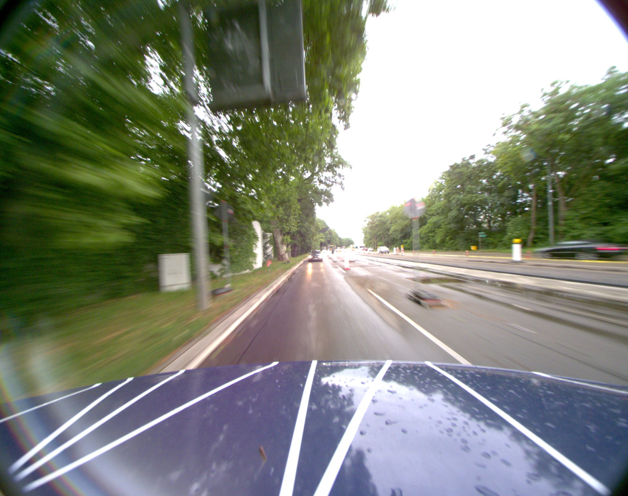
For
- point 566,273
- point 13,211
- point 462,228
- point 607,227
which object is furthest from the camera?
point 462,228

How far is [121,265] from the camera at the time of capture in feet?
23.2

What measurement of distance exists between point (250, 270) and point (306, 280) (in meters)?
5.16

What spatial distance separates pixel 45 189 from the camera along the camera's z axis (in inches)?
131

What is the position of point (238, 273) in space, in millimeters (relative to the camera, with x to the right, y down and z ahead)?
(-4892, 1475, 13963)

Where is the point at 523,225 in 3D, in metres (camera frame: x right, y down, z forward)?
(25.60, -3.06, 27.12)

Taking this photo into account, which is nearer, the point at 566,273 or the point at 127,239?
the point at 127,239

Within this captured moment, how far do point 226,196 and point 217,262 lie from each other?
474 cm

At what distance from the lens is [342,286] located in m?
9.38

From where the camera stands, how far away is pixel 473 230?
116 feet

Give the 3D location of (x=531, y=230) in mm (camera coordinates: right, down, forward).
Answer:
(25555, -2331, 26042)

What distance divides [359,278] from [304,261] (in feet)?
54.3

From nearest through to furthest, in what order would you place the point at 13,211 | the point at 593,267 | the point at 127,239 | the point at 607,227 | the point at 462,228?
the point at 13,211 → the point at 127,239 → the point at 593,267 → the point at 607,227 → the point at 462,228

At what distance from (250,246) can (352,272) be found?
23.7 feet

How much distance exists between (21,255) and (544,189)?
129 ft

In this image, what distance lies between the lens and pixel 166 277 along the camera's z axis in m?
7.63

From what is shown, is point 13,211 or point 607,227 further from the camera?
point 607,227

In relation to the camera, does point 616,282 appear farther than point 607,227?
No

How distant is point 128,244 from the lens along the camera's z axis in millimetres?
7130

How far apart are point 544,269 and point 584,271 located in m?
1.28

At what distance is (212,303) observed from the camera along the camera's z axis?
20.2 ft

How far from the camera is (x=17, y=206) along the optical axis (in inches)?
141

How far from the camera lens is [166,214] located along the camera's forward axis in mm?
8062
